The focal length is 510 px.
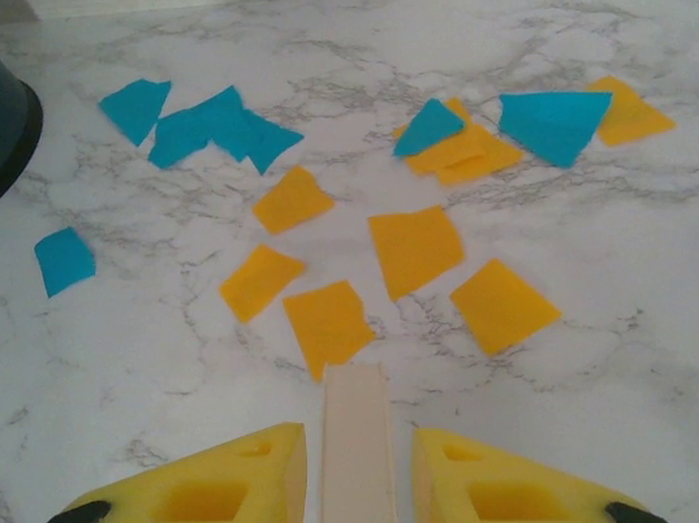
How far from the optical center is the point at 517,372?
286 millimetres

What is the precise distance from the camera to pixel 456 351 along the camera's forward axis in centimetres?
29.8

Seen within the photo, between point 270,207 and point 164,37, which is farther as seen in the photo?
point 164,37

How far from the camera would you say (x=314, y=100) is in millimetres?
429

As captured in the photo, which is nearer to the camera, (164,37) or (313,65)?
(313,65)

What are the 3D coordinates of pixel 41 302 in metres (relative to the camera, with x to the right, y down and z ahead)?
(-0.220, 0.029, 0.365)

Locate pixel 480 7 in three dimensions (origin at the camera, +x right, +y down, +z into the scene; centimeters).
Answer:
(12.0, -23.2, 45.9)

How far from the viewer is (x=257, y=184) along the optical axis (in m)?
0.391

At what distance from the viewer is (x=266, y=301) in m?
0.336

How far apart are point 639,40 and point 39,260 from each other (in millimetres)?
501

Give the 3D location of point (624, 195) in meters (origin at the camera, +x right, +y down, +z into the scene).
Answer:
(0.182, -0.044, 0.334)

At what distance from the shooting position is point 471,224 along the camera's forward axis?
0.341 m

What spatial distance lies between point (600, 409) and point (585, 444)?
2.1 centimetres

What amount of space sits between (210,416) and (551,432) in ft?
0.625

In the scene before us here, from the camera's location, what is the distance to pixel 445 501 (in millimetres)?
64

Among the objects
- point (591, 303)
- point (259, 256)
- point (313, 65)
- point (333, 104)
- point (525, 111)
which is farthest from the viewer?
point (313, 65)

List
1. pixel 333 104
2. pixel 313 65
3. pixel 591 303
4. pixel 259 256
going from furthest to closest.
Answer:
1. pixel 313 65
2. pixel 333 104
3. pixel 259 256
4. pixel 591 303

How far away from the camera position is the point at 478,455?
0.077 m

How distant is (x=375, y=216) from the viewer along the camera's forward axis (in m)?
0.357

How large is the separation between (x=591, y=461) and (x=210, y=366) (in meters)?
0.220

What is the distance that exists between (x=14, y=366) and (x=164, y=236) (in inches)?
5.07

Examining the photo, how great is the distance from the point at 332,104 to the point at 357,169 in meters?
0.076

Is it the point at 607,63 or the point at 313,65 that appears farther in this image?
the point at 313,65
